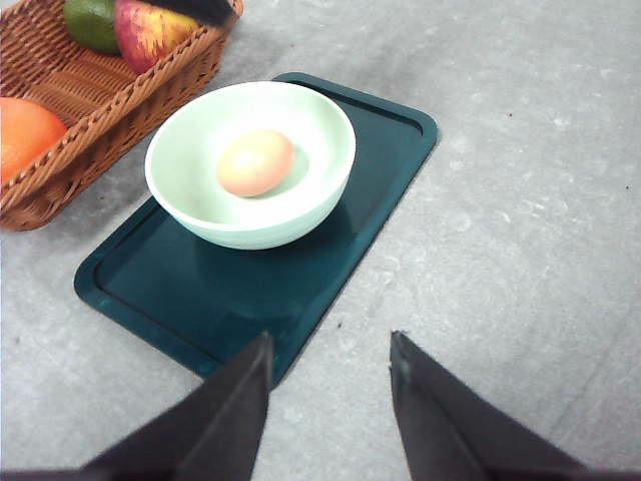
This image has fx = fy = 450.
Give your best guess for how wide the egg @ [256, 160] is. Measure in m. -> ~0.054 m
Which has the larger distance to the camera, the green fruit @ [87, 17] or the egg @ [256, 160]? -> the green fruit
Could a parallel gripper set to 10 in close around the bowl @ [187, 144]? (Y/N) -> Y
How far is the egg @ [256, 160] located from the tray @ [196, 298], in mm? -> ~103 mm
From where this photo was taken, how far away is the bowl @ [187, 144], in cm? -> ~31.2 cm
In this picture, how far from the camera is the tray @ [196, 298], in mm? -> ~297 mm
